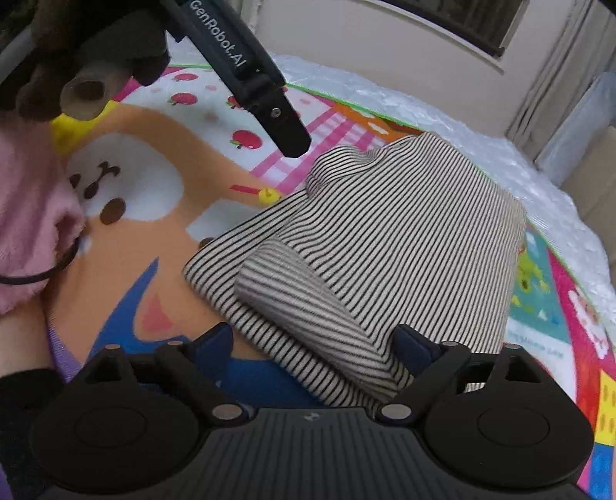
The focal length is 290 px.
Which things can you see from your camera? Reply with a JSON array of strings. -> ["folded striped cloth", "colorful patterned mat", "black gripper", "black arm labelled GenRobot.AI", "pink fabric", "black cable", "pale curtain", "white quilted cover"]
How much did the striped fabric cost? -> Can't tell from the photo.
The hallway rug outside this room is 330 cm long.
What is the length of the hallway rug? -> The hallway rug is 330 cm long.
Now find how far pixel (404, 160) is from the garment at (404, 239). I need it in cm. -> 9.3 centimetres
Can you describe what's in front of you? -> A folded striped cloth lies on a colorful cartoon-patterned surface, with a black gripper in the foreground and another black device reaching in from the upper left.
